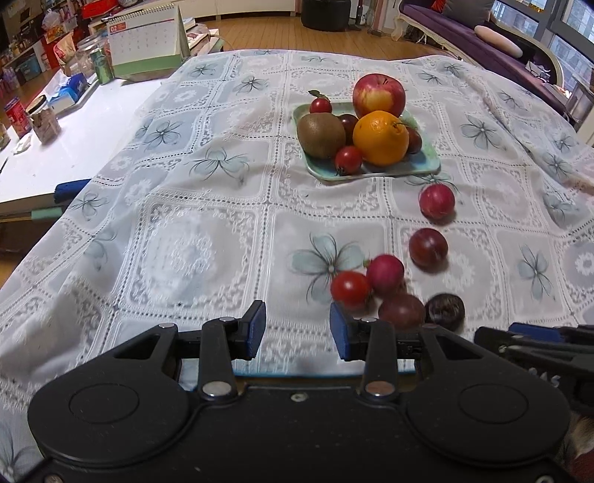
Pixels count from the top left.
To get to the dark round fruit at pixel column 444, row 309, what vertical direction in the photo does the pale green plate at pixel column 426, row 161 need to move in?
down
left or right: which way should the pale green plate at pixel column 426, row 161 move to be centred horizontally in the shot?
left
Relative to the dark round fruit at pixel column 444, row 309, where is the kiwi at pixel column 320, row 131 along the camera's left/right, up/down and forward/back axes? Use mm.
104 left, 189 up and 90 forward
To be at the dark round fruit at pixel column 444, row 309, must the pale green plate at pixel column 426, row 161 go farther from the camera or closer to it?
closer
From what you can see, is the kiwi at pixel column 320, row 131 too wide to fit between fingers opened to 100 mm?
no
